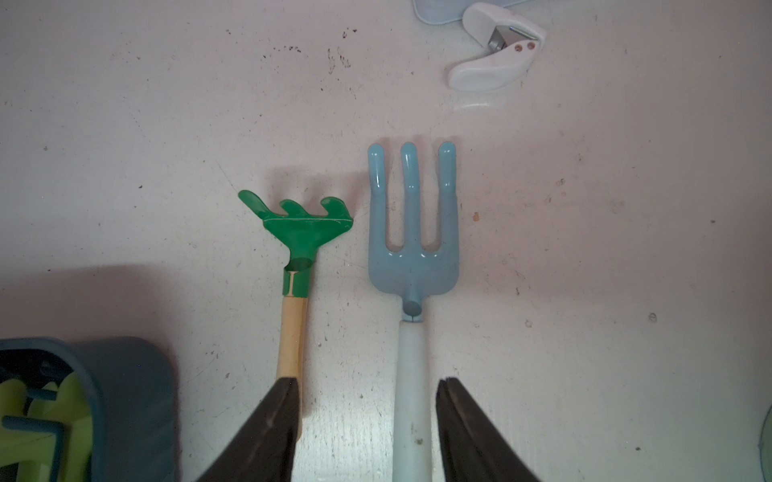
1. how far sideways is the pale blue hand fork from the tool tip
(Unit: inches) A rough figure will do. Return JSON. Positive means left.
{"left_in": -1}
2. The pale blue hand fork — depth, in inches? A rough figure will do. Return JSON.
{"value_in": 7}
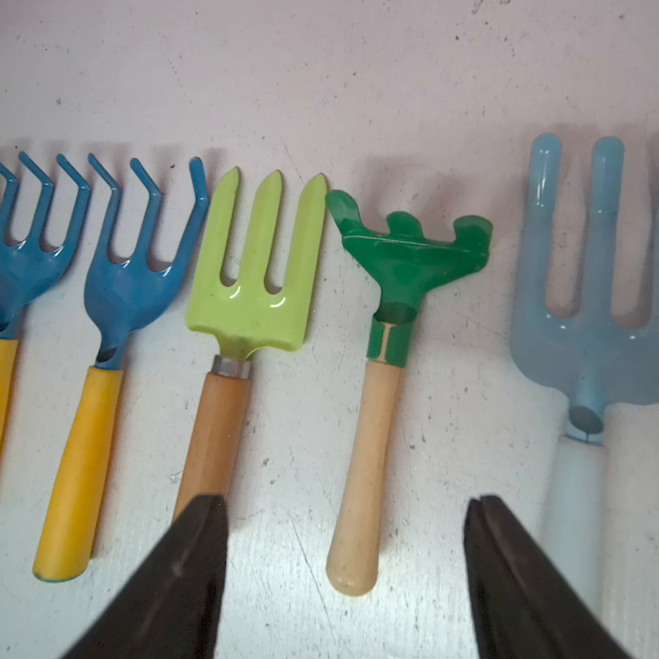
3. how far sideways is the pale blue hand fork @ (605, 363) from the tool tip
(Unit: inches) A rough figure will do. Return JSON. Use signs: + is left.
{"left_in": -4}
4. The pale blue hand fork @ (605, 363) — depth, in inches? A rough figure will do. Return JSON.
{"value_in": 7}
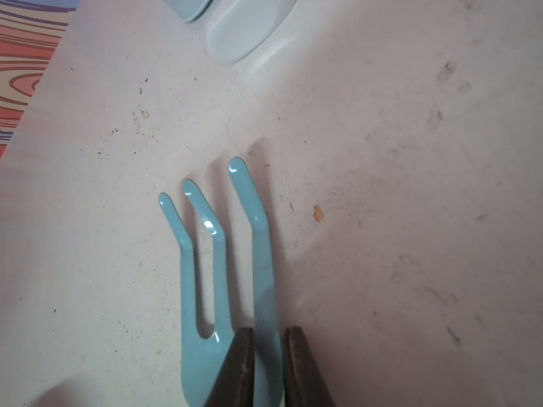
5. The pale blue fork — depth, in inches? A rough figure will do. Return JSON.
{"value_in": 5}
